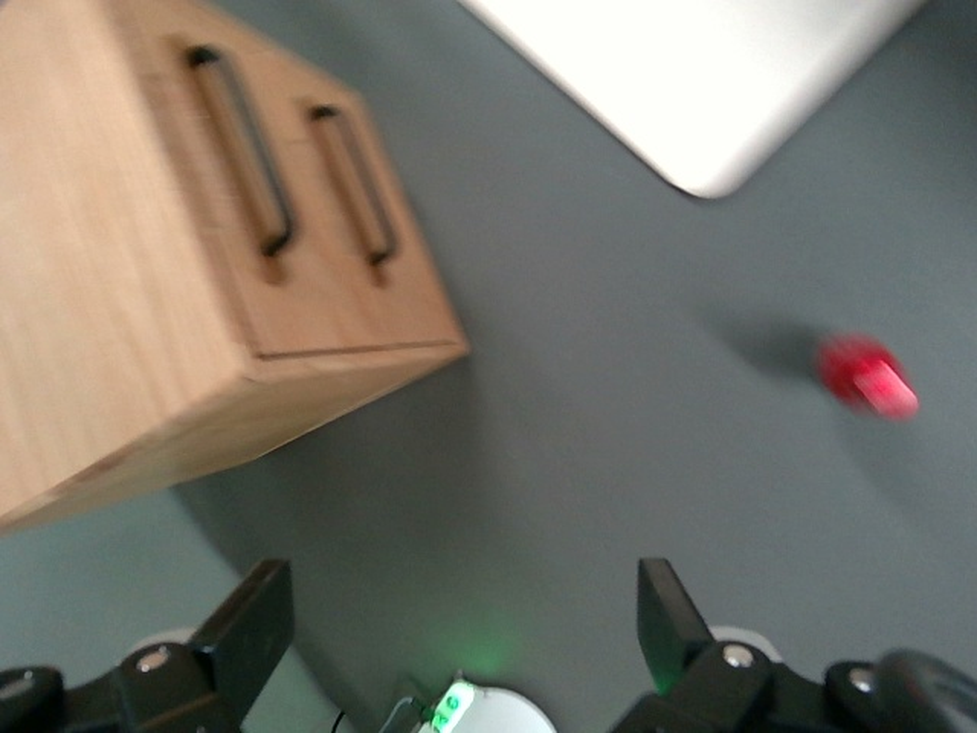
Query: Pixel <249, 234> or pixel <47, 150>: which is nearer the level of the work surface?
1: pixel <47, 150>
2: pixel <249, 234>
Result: 2
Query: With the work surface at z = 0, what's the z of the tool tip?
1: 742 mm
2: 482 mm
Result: 2
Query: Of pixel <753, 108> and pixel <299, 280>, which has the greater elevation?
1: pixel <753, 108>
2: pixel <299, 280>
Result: 2
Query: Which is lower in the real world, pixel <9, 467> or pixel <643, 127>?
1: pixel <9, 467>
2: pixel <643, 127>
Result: 2
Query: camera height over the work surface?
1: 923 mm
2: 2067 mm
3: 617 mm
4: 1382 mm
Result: 3
